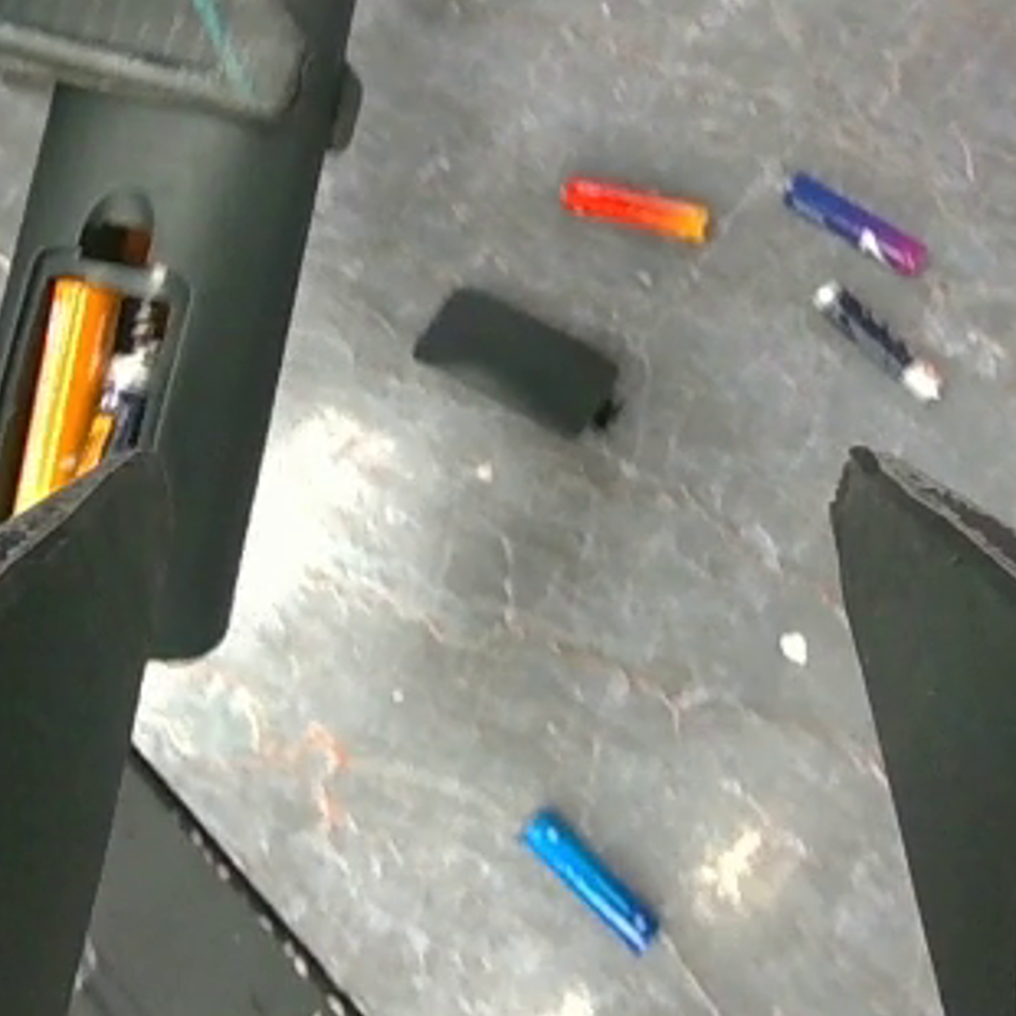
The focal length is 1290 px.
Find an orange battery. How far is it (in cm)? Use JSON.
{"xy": [686, 221], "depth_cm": 37.0}
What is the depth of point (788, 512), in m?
0.36
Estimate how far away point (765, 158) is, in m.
0.38
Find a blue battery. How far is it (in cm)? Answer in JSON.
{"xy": [545, 834], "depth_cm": 33.6}
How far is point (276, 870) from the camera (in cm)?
34.8
